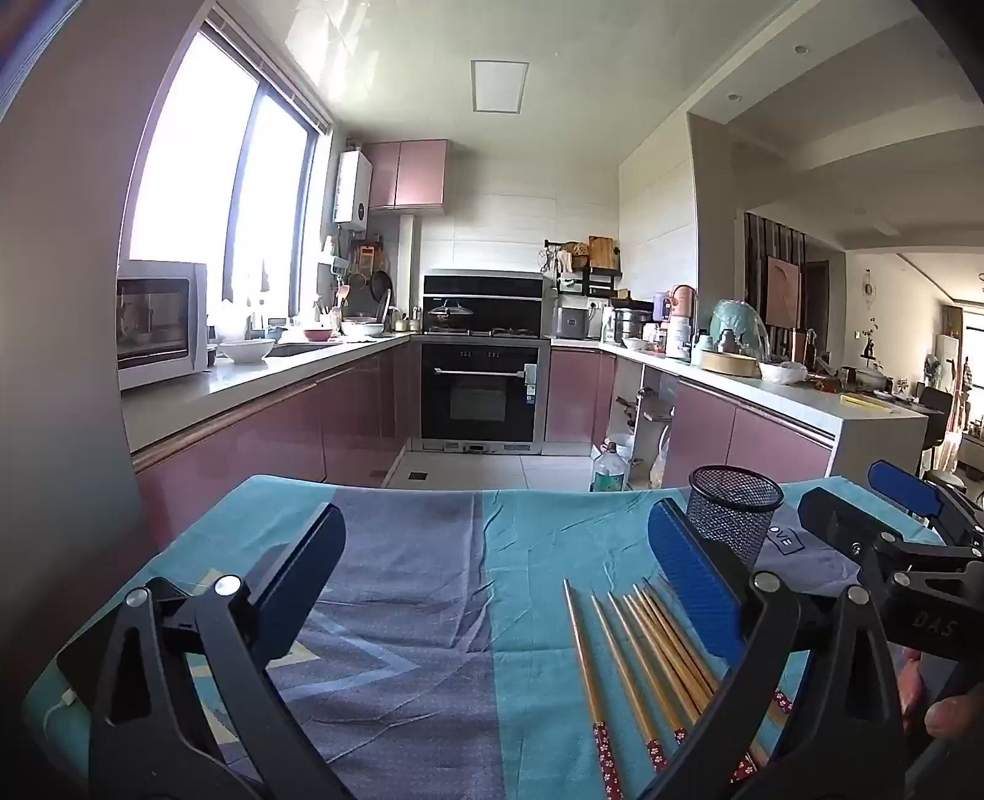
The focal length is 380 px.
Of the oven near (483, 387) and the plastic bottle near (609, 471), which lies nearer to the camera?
The plastic bottle is in front.
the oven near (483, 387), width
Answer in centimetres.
Just about 82 cm.
